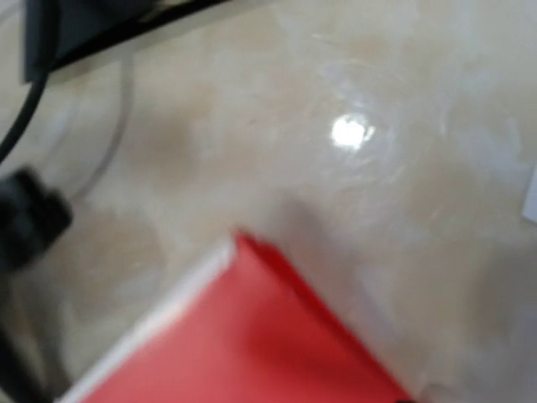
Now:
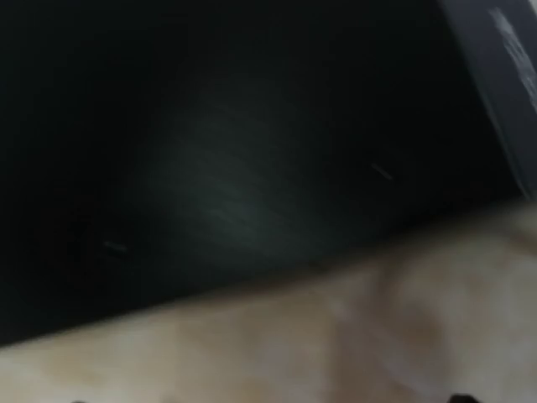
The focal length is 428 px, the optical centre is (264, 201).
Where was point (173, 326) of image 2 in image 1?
[151, 42]
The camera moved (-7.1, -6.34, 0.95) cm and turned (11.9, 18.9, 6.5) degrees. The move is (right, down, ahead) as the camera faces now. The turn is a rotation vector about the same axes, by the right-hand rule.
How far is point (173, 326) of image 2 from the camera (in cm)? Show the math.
Same point in image 1: (151, 42)
Lens distortion: too large to triangulate
Estimated depth ≈ 13.6 cm
